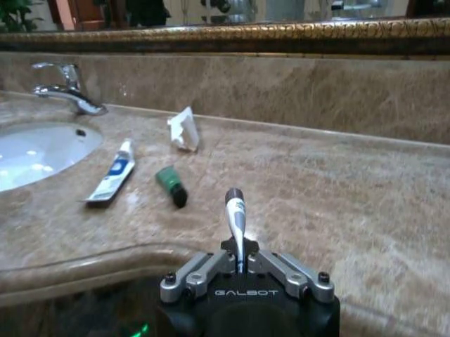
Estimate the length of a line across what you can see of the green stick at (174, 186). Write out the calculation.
True size ≈ 2.8 cm
Edge pixels: (166, 192), (181, 182)
Size in pixels = sqrt((181 - 166)^2 + (192 - 182)^2) = 18 px
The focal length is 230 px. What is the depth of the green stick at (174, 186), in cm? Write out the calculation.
Depth = focal length * true size / size in pixels = 230 * 2.8 / 18 = 35.8 cm
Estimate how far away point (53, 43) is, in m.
0.797
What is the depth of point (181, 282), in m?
0.124
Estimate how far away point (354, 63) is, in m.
0.481
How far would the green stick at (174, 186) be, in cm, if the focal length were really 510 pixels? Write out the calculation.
Depth = focal length * true size / size in pixels = 510 * 2.8 / 18 = 79.3 cm
